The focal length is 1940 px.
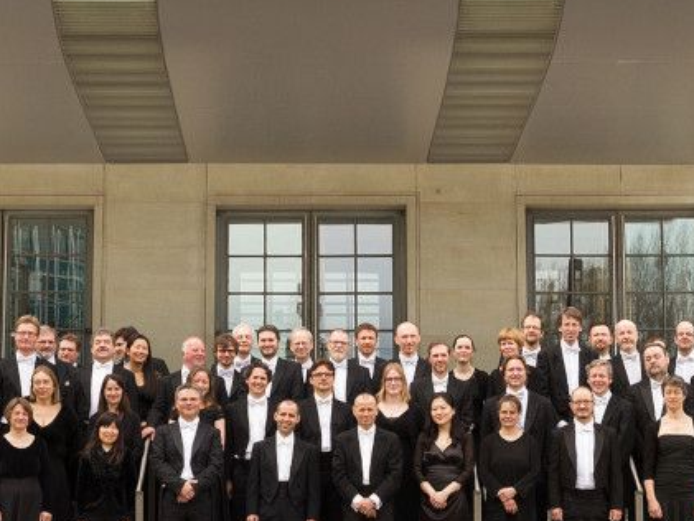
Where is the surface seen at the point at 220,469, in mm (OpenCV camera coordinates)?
(-1013, 1664, 15470)

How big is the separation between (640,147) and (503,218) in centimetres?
214

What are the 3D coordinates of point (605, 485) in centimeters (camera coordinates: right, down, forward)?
(205, 178, 1543)

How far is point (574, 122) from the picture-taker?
18.2m

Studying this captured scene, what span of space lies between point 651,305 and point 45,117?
7.05 m

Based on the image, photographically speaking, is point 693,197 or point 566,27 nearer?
point 566,27

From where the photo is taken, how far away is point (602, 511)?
50.5ft

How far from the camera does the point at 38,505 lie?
1541 cm

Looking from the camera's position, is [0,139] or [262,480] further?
[0,139]

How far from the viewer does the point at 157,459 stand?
15.4 meters

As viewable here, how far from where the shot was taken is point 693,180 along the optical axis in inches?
817

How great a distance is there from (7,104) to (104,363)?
2.84 m

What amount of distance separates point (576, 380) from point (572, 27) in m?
3.02

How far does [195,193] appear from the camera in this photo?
2065cm

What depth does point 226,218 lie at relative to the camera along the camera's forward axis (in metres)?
20.9

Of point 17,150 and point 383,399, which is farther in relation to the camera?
point 17,150

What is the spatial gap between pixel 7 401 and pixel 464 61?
489 cm

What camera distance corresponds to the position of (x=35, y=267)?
68.2ft

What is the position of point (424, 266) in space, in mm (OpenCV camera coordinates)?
(825, 61, 20667)

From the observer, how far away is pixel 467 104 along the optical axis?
58.7 ft

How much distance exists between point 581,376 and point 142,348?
3.75m
